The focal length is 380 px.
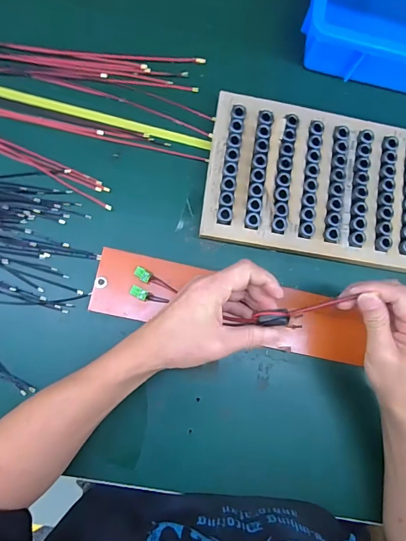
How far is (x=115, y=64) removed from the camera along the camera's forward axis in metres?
0.468

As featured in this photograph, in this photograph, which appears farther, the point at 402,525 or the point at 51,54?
the point at 51,54

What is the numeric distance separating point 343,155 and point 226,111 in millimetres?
145

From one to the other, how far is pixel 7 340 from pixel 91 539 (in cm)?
21.1

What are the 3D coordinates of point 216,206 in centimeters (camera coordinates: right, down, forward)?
(1.7, -7.2, 42.9)

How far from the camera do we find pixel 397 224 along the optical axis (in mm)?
430

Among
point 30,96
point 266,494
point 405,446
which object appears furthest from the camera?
point 30,96

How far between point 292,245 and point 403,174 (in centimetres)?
16.2

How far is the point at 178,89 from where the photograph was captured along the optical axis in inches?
18.53

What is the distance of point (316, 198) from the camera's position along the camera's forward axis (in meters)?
0.430

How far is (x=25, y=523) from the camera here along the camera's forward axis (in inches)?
13.20

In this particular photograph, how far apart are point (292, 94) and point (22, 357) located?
18.17 inches

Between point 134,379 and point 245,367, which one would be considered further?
point 245,367

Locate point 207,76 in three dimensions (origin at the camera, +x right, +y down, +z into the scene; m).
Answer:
(0.007, -0.237, 0.474)

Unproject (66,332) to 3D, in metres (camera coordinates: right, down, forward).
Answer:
(-0.146, 0.068, 0.412)

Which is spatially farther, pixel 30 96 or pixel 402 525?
pixel 30 96

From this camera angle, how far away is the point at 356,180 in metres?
0.441

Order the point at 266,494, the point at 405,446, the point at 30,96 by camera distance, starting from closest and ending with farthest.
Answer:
the point at 405,446
the point at 266,494
the point at 30,96

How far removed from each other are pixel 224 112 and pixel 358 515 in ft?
1.561

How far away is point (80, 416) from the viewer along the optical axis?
341 mm

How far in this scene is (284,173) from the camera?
433 millimetres

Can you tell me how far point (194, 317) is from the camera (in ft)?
1.114

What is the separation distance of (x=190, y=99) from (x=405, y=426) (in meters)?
0.431
